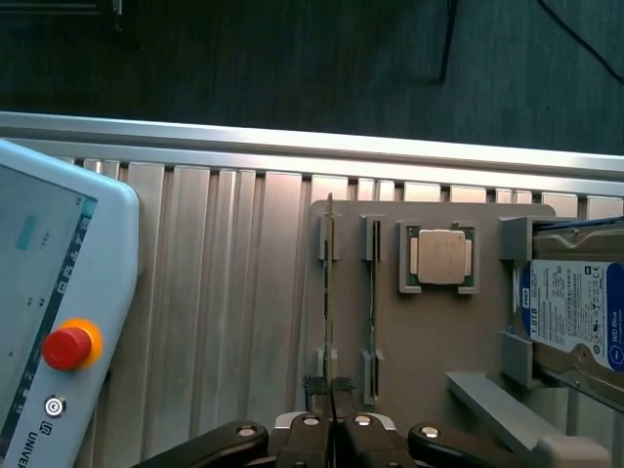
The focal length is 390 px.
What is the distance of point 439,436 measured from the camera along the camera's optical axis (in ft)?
0.323

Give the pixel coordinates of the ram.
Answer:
(329, 293)

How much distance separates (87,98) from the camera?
1.163 meters

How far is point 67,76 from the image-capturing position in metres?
1.171

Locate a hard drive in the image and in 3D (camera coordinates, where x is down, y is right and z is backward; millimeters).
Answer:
(576, 311), at (48, 164, -235)

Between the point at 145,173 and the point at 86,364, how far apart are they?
6.28 inches

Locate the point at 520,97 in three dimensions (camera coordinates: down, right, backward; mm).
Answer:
(-427, 650, -1197)

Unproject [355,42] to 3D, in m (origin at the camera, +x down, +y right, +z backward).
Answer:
(-0.595, 0.137, -1.195)

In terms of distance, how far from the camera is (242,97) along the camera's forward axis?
46.15 inches

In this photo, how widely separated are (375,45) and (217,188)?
3.463 ft

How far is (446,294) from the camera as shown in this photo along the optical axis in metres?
0.316

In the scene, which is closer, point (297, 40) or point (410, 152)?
point (410, 152)

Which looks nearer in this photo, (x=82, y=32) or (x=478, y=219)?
(x=478, y=219)

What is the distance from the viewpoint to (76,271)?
0.942 ft

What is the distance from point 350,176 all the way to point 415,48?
1.056 metres

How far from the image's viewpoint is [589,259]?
0.226m

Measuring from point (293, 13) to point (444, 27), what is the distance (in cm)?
47.7

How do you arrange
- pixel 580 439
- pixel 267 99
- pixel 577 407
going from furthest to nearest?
pixel 267 99 → pixel 577 407 → pixel 580 439

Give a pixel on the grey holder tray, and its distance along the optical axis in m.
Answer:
[429, 341], 0.314 m

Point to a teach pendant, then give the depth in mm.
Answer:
(48, 321), 289 mm

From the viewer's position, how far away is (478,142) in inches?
46.61

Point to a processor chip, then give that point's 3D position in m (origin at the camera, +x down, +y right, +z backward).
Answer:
[438, 258], at (0.019, 0.100, -0.304)
